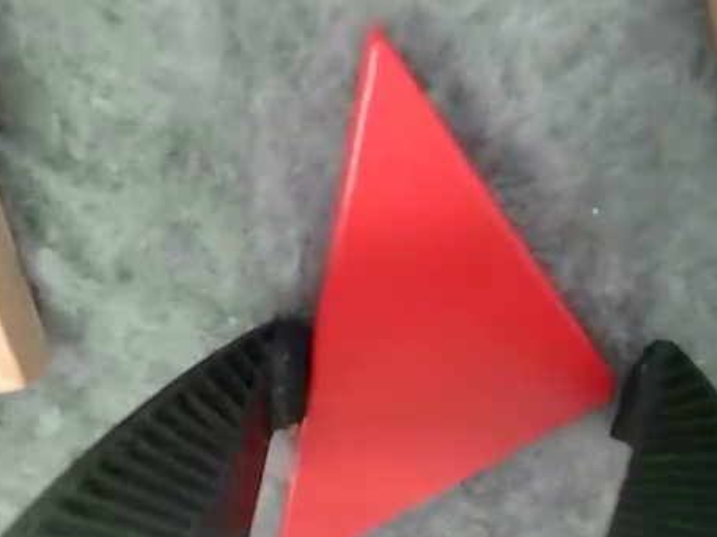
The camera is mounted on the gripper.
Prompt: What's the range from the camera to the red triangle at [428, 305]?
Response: Approximately 11.5 centimetres

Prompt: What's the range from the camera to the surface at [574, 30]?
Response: Approximately 9.9 centimetres

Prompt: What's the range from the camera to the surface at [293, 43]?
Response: Approximately 9.9 centimetres

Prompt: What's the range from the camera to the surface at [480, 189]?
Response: Approximately 10.8 centimetres

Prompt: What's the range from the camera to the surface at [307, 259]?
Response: Approximately 11.6 centimetres

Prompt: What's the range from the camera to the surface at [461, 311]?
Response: Approximately 11.7 centimetres

